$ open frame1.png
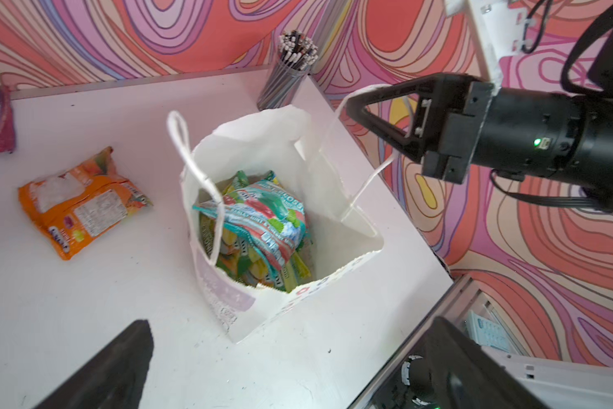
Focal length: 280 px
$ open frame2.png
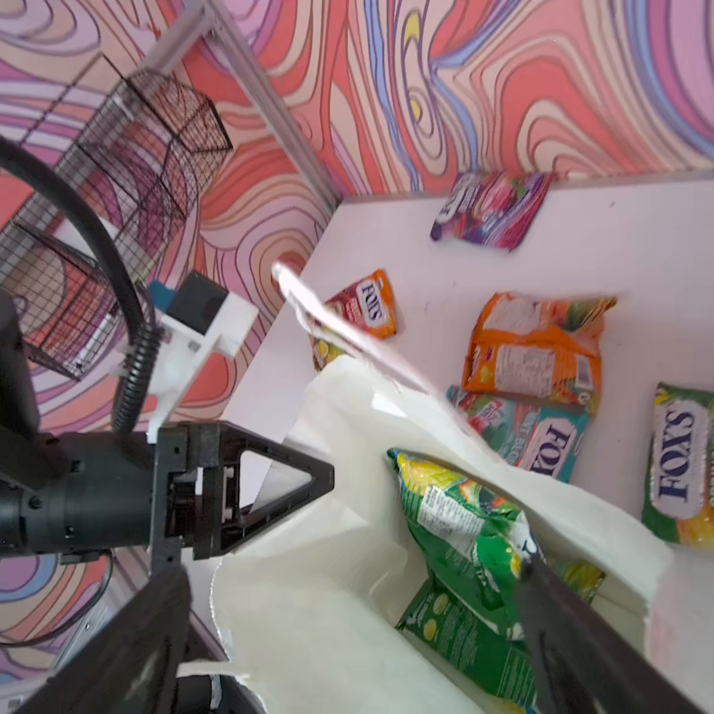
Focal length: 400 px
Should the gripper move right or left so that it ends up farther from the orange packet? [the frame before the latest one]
right
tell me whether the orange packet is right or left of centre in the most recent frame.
right
